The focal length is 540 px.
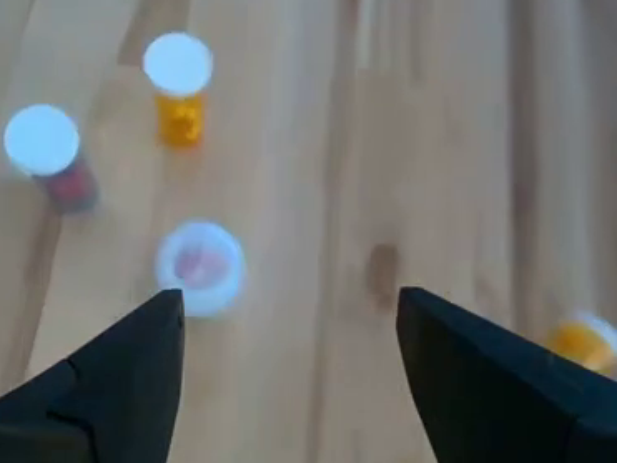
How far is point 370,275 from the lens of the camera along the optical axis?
0.27 m

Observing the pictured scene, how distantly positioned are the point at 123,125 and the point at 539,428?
23.9cm

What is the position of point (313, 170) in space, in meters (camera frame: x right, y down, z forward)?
(0.002, -0.031, 0.274)

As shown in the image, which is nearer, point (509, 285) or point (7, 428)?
point (7, 428)

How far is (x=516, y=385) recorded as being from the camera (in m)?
0.07

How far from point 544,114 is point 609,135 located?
0.04 meters

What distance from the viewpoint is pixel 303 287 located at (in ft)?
0.84

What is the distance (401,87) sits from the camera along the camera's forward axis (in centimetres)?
29.8

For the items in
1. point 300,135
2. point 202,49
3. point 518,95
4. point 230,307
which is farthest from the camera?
point 518,95

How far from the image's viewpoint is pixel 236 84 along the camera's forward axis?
279 mm

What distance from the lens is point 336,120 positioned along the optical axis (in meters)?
0.28

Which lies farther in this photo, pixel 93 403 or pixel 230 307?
pixel 230 307

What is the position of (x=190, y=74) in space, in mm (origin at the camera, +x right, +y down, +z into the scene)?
(-47, -63, 210)

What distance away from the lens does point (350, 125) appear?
285mm

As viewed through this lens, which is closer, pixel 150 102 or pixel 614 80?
pixel 150 102

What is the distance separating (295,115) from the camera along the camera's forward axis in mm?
281

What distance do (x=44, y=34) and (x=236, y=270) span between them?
0.18 metres

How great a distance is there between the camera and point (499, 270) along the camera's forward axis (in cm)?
28.0

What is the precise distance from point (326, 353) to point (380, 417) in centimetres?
3.6

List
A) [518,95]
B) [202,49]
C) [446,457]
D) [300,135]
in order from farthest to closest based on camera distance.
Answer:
[518,95] > [300,135] > [202,49] > [446,457]

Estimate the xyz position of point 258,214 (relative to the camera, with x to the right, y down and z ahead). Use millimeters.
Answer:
(-25, -9, 263)

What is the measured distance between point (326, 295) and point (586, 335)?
12.0 cm

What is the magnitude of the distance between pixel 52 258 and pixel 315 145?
0.14m
